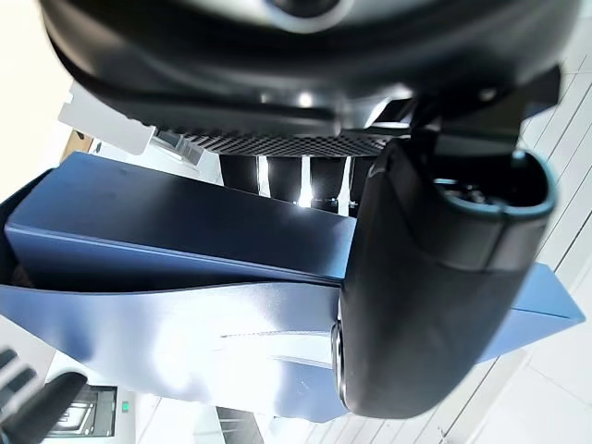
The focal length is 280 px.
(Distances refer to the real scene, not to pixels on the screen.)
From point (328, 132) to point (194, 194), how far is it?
6.1 centimetres

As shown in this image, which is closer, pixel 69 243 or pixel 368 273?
pixel 368 273

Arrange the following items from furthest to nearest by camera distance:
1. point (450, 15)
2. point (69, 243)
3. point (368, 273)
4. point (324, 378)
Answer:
point (324, 378) → point (69, 243) → point (368, 273) → point (450, 15)

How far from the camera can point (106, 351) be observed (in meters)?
0.121

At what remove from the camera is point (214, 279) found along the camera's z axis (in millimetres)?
92

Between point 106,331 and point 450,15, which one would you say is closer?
point 450,15

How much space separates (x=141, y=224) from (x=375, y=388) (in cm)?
8.5

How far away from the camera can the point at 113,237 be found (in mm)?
84

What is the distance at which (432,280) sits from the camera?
0.051 meters

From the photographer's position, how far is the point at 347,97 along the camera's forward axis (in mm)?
52

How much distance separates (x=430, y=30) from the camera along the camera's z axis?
0.138 feet

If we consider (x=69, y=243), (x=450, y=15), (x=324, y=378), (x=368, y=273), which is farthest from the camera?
(x=324, y=378)

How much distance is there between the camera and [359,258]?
66mm

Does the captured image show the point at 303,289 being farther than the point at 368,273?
Yes

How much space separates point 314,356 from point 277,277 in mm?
60

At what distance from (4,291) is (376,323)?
0.113m

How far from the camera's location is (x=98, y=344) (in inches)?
4.50

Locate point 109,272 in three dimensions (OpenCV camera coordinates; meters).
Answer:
(-0.065, 0.012, 0.090)

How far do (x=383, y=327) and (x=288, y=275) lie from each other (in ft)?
0.115

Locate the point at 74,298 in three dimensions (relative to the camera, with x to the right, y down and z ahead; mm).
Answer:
(-77, 21, 90)

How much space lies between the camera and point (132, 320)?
0.102 m

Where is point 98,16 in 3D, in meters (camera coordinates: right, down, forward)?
(-0.032, -0.034, 0.042)

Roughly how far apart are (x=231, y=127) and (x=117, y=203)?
55mm
